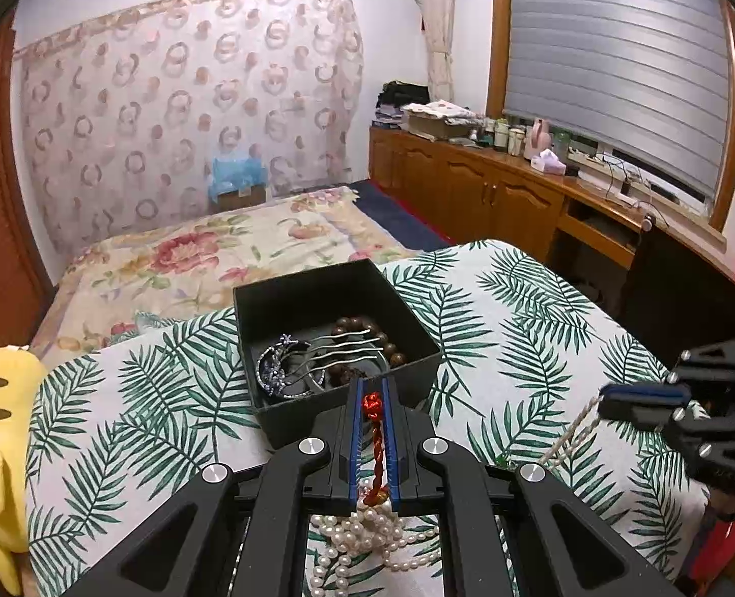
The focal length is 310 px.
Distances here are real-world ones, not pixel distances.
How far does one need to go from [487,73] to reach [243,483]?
220.8cm

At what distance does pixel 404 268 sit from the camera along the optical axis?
14.86 inches

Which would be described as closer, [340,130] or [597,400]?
[597,400]

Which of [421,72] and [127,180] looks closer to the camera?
[127,180]

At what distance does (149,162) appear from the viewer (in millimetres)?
1433

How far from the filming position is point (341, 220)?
1199 millimetres

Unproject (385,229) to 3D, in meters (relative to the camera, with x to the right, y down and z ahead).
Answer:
(0.066, -0.253, 1.134)

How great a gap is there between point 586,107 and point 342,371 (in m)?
1.813

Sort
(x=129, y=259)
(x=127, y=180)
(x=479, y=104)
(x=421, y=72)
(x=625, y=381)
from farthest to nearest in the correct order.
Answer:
(x=421, y=72), (x=479, y=104), (x=127, y=180), (x=129, y=259), (x=625, y=381)

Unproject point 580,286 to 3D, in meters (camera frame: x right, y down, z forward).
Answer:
(1.114, -0.072, 1.372)

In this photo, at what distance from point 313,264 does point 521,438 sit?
2.623ft

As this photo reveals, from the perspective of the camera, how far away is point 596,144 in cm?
119.8

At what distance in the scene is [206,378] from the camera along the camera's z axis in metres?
0.242

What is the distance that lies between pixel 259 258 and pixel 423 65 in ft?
6.687

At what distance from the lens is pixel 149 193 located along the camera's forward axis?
152.9 centimetres

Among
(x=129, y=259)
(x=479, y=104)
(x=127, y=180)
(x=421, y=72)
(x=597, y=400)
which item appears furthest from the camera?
(x=421, y=72)

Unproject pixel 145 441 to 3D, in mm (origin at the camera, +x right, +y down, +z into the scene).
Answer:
(-178, 113, 185)

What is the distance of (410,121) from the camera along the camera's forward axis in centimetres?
172.0

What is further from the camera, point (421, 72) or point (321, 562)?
point (421, 72)

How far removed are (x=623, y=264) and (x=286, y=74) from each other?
2082mm

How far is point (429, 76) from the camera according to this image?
174.4 cm

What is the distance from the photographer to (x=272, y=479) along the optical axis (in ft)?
0.212

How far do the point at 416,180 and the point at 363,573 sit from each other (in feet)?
6.416
